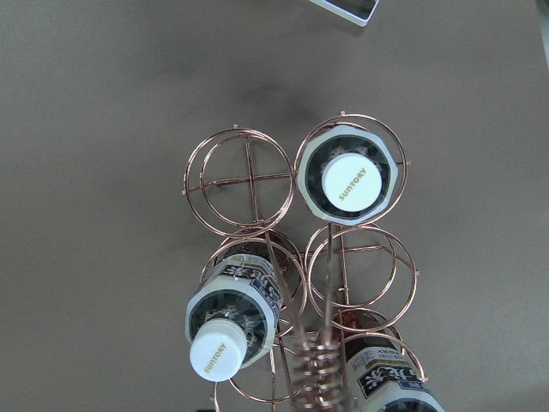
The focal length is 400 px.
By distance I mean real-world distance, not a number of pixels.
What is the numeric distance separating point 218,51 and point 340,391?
0.333 m

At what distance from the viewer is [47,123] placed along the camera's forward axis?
1.378ft

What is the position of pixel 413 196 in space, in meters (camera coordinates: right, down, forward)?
(0.144, -0.012, 0.416)

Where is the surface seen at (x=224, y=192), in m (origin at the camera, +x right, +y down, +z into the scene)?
(-0.054, -0.017, 0.422)

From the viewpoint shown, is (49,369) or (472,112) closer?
(472,112)

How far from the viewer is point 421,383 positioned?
0.917 ft

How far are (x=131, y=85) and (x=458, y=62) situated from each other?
33.4 centimetres

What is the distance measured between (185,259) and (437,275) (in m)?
0.268

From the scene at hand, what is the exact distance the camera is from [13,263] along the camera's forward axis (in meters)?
0.435

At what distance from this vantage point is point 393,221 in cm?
41.9

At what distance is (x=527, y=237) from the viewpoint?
416 mm

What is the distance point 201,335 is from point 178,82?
27.9 centimetres

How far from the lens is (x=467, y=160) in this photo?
410 mm

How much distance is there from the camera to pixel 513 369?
1.414 ft

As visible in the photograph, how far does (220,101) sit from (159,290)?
21.2 centimetres

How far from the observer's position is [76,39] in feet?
1.348

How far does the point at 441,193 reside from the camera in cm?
41.4

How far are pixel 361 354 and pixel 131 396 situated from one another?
0.907 feet

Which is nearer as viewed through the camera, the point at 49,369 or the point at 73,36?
the point at 73,36

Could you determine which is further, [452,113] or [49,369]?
[49,369]

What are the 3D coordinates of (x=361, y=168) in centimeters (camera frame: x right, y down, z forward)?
(4.6, -2.1, 21.2)
